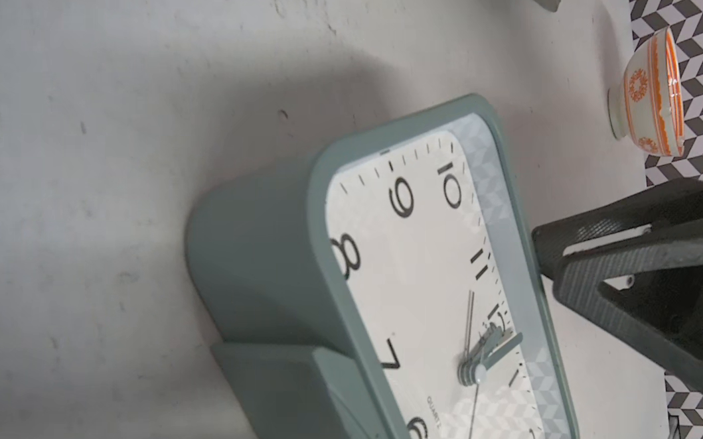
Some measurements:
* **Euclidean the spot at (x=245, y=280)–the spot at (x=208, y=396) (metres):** 0.03
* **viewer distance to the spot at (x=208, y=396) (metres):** 0.11
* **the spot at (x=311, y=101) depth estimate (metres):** 0.14
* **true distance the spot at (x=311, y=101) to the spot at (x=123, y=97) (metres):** 0.06
